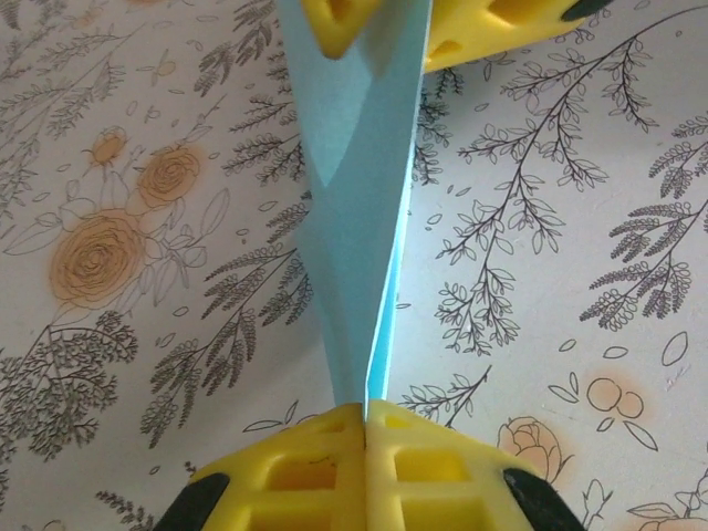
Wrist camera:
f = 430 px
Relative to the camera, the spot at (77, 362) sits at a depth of 146 millimetres.
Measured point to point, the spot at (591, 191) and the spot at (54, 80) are 250 millimetres apart.
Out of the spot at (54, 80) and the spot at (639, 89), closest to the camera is the spot at (639, 89).
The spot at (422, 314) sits 131 millimetres from the camera.
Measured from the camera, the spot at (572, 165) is 143 millimetres away.
